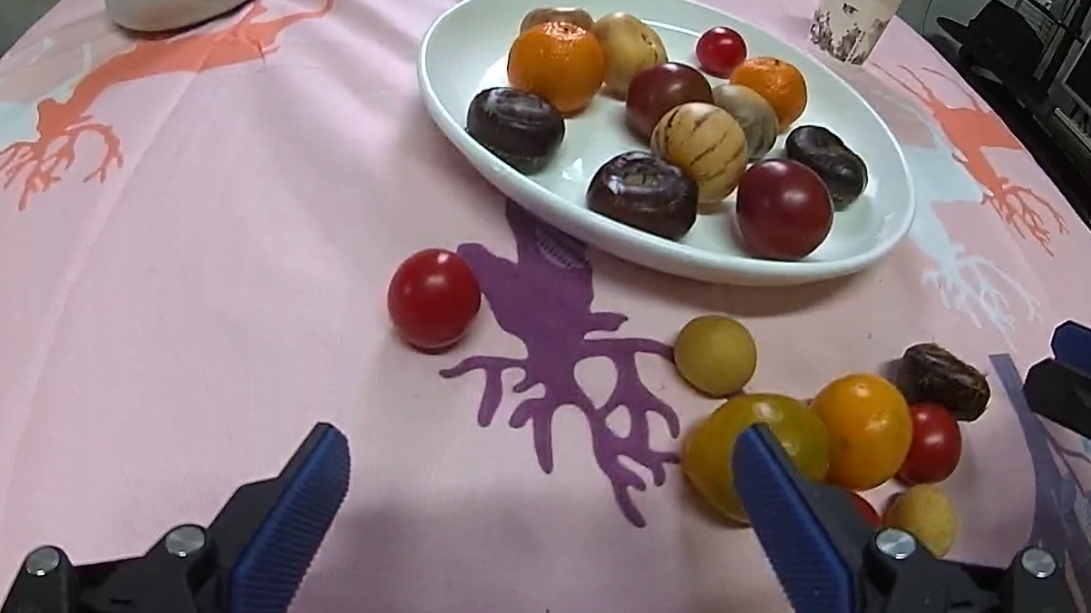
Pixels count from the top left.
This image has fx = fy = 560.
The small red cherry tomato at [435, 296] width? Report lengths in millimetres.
30 millimetres

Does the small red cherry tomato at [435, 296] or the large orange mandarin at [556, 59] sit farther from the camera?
the large orange mandarin

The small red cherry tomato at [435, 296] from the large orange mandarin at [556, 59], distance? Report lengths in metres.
0.134 metres

